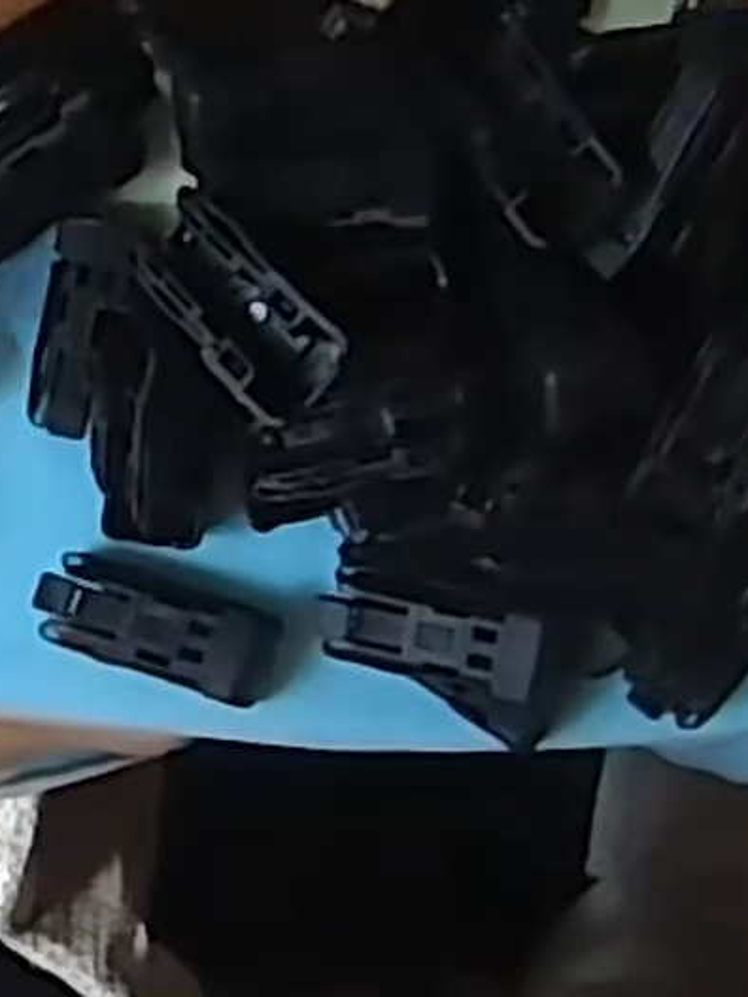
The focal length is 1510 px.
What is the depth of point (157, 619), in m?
0.302
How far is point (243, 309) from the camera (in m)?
0.258
